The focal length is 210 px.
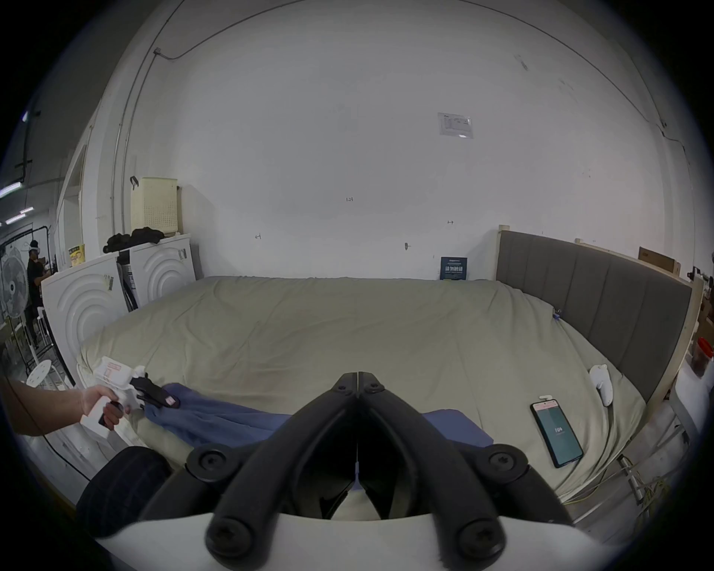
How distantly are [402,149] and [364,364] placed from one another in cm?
118.3

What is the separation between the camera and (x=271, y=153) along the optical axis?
115.1 cm

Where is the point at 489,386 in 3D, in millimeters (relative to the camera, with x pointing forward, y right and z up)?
(375, 295, -224)

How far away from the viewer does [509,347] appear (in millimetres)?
485

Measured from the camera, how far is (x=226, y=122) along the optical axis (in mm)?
1085

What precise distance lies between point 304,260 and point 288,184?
1.658 feet

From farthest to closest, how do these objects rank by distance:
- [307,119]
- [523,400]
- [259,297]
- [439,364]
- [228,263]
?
[228,263] > [307,119] > [259,297] > [439,364] > [523,400]

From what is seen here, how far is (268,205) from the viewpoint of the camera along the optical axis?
1262mm

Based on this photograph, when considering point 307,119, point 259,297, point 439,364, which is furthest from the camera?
point 307,119

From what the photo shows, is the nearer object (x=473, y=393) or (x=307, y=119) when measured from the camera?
(x=473, y=393)

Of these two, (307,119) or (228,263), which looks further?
(228,263)

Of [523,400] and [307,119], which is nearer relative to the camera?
[523,400]

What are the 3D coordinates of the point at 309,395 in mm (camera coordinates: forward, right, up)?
(392, -98, -228)

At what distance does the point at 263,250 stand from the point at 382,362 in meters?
1.201

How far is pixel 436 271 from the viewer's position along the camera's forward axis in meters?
1.270

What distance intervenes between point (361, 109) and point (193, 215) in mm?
1513

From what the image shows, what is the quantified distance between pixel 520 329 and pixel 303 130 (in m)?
1.533

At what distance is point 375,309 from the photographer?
0.792 m

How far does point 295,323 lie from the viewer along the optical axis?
0.685m

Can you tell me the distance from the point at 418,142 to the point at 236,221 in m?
1.325

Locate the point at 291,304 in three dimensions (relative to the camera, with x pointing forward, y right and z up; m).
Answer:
(0.849, -0.272, -0.079)

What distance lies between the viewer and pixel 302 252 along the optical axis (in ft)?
4.369

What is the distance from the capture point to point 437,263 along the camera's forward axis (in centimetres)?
125.4
